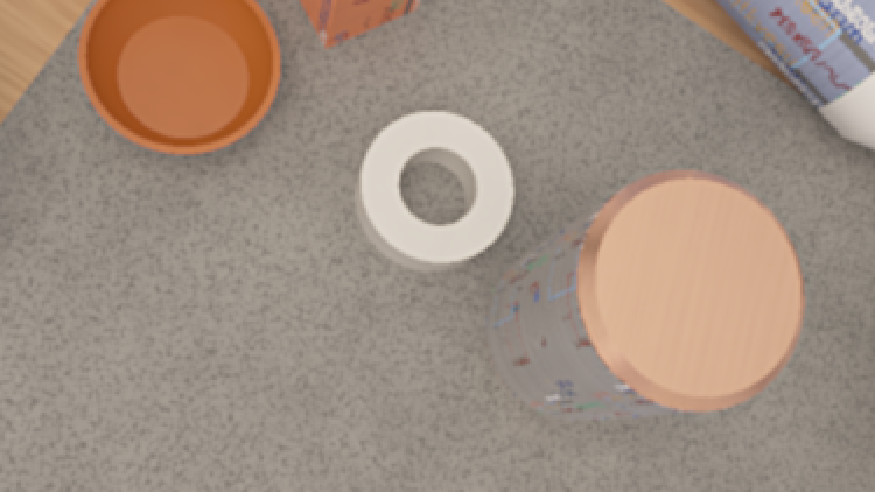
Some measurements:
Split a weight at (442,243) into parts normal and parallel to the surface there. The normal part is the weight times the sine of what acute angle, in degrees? 90
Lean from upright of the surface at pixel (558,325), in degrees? 0
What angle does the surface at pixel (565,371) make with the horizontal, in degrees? 90
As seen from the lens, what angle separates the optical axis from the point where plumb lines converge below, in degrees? 18
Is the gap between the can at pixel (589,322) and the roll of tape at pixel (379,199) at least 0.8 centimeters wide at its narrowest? yes
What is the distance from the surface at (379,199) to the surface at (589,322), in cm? 11.7
